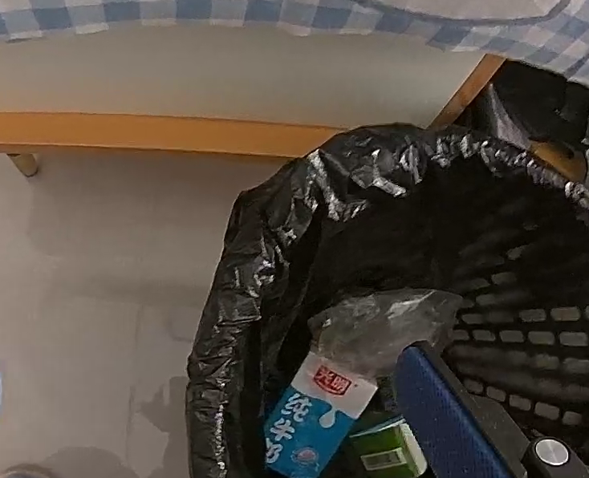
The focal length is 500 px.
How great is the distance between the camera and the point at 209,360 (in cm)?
19.6

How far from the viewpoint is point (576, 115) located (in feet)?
1.223

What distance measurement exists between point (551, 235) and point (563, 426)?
0.138 meters

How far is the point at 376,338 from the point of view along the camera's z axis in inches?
12.96

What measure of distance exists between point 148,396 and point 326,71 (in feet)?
1.091

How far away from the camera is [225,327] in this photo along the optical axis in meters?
0.200

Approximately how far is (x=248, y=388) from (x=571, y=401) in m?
0.239

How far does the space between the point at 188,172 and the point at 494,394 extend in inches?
14.64

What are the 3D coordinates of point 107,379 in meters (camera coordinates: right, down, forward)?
(-0.174, 0.137, 0.435)

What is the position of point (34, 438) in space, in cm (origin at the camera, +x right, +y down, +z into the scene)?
(-24.2, 19.9, 40.2)

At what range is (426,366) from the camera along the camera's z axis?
0.107 metres

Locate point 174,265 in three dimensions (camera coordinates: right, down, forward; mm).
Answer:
(-118, 26, 480)

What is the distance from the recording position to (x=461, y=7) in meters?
0.192

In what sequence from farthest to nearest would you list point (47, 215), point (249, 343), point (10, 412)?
point (47, 215) → point (10, 412) → point (249, 343)

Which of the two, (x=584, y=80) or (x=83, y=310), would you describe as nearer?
(x=584, y=80)

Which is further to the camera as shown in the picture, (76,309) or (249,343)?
(76,309)

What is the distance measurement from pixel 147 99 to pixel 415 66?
0.574 ft

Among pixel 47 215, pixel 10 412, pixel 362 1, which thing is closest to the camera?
pixel 362 1

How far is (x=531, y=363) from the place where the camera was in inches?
13.56

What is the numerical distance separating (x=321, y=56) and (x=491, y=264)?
0.631 feet

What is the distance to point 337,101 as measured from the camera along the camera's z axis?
0.319m

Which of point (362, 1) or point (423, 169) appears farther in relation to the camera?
point (423, 169)

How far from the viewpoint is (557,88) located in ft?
1.209
